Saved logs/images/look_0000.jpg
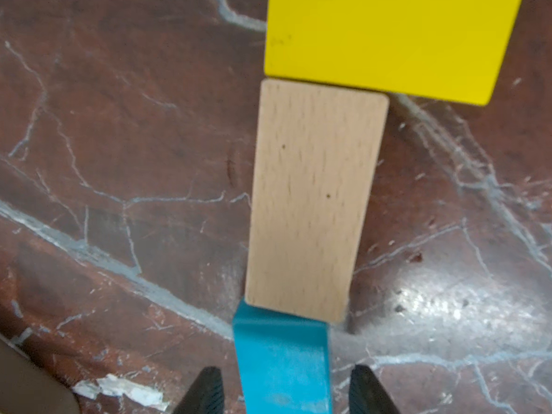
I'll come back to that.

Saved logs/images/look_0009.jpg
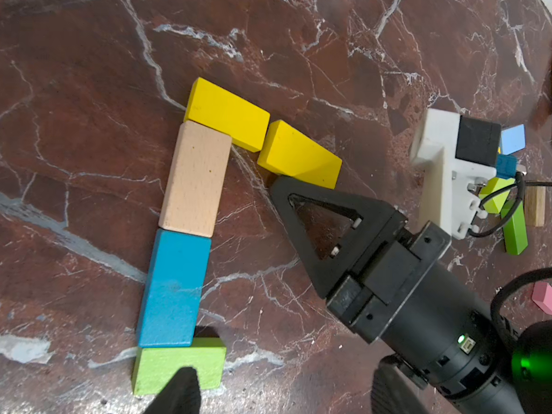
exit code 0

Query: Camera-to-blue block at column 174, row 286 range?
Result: The depth is 0.179 m.
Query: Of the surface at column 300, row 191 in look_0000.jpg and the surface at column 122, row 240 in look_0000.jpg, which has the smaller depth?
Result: Should be the surface at column 300, row 191 in look_0000.jpg.
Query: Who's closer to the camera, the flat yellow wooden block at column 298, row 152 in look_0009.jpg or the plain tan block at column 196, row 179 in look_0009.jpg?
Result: The plain tan block is the nearer one.
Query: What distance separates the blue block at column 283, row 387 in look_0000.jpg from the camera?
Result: About 0.100 m.
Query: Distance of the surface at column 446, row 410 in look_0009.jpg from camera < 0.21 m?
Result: No
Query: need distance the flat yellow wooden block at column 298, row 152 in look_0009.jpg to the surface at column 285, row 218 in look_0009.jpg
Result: I get 0.045 m.
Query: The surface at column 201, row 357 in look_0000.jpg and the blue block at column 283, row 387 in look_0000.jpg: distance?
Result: Just about 0.040 m.
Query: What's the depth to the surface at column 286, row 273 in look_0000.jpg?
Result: It's about 0.087 m away.
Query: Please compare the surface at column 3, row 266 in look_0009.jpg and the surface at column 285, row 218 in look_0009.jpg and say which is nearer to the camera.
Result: The surface at column 3, row 266 in look_0009.jpg is in front.
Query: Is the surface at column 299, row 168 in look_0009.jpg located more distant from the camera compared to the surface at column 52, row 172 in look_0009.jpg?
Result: Yes
